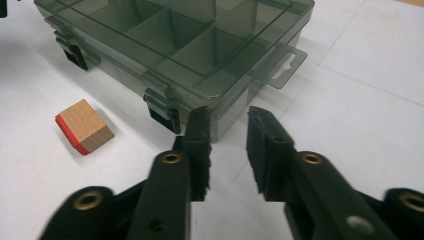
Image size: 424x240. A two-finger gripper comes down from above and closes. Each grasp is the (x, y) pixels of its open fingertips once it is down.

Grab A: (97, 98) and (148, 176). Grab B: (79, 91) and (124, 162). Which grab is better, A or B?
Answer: B

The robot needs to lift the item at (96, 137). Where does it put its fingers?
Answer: [[55, 151], [115, 111]]

